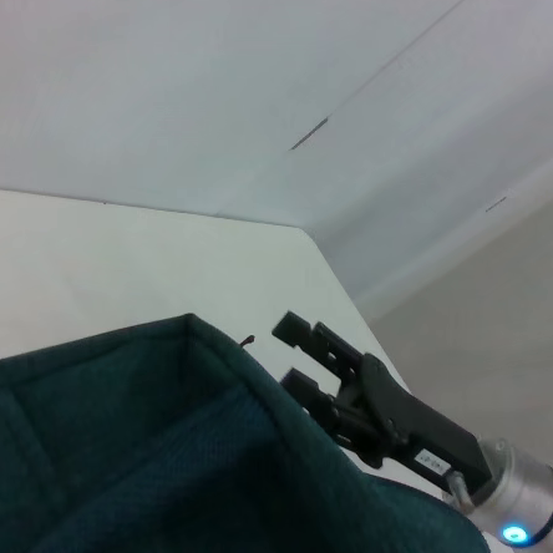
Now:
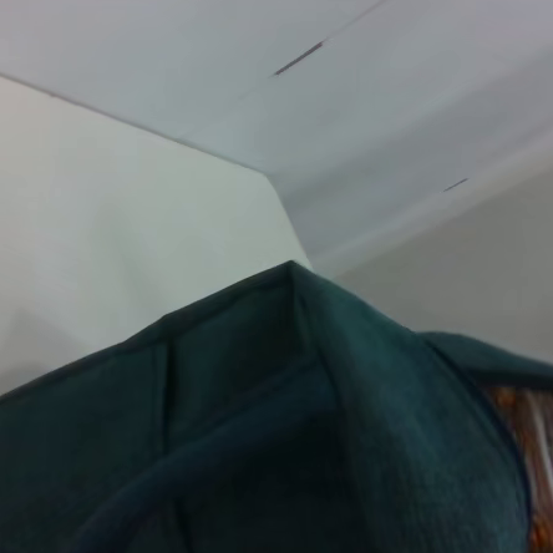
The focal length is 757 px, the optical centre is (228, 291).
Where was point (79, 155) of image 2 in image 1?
[131, 246]
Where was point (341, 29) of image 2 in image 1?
[341, 106]
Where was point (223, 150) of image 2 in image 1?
[258, 215]
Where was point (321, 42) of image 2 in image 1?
[327, 118]
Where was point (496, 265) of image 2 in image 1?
[549, 275]
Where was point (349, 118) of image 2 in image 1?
[368, 170]
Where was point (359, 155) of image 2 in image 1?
[387, 197]
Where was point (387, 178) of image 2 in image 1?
[421, 212]
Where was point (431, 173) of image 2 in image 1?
[464, 200]
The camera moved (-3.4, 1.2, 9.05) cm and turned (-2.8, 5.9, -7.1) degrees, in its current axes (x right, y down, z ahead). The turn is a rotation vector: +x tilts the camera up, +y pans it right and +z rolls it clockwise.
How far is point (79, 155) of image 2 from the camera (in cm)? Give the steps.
In image 1: (131, 246)
Lens distortion: small
Without the rotation = (131, 246) rotated by (2.8, -5.9, 7.1) degrees = (59, 191)
Shift in y = 191 - 155 = 36 px
Pixels from centre = 191 - 291 = -100 px
Depth = (focal length × move down - pixels from centre × move ahead) / shift = (757 × 1.2 - (-100) × 9.05) / 36 = (908.4 - (-905)) / 36 = 1813.4 / 36 = 50.4 cm
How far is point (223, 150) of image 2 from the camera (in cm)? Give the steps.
In image 1: (258, 215)
Lens distortion: small
Without the rotation = (258, 215) rotated by (2.8, -5.9, 7.1) degrees = (192, 177)
Shift in x = 192 - 223 = -31 px
Pixels from centre = 192 - 228 = -36 px
Depth = (focal length × move right - pixels from centre × move ahead) / shift = (757 × (-3.4) - (-36) × 9.05) / (-31) = (-2573.8 - (-325.8)) / (-31) = -2248 / (-31) = 72.5 cm
